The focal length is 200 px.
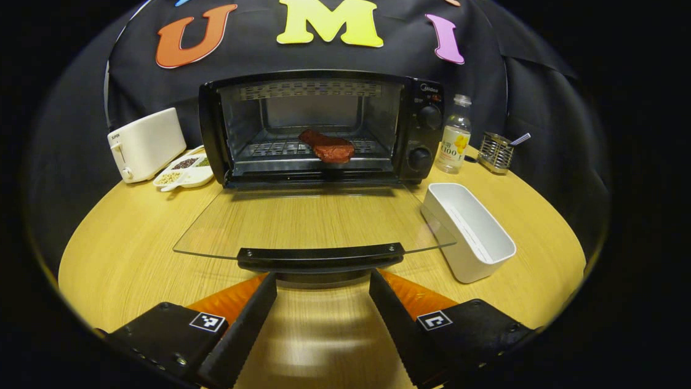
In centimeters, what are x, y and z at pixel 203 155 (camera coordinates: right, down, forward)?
(-32.2, -10.3, 35.7)

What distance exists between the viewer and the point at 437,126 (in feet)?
0.756

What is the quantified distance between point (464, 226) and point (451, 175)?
0.177 meters

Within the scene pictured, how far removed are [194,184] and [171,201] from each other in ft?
0.176

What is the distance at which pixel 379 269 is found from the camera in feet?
0.480

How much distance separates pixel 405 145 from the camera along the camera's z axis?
0.826 ft

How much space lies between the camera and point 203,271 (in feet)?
0.479

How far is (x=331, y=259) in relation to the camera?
0.136 meters

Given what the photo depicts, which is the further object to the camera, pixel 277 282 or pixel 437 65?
pixel 437 65

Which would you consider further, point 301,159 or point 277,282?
point 301,159

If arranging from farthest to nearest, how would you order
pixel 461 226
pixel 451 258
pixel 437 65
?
pixel 437 65
pixel 461 226
pixel 451 258

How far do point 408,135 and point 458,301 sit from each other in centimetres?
23.0

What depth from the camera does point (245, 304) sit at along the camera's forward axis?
8.6cm

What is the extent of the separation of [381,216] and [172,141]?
0.516 meters

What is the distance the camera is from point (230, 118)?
0.740ft

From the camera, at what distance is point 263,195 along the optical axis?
0.875 ft

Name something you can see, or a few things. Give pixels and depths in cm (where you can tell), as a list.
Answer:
- wire holder (495, 153)
- toaster (145, 143)
- bottle (453, 143): 32.7 cm
- electric oven (327, 127): 41.6 cm
- table (130, 256)
- tray (467, 231)

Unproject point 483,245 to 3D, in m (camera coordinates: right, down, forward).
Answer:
(0.171, 0.070, 0.190)
